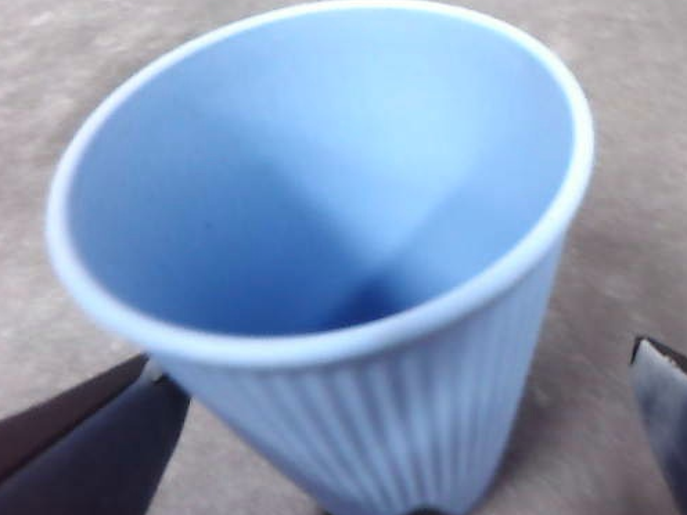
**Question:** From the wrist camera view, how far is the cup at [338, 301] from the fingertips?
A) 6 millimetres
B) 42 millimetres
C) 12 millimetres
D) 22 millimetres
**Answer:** B

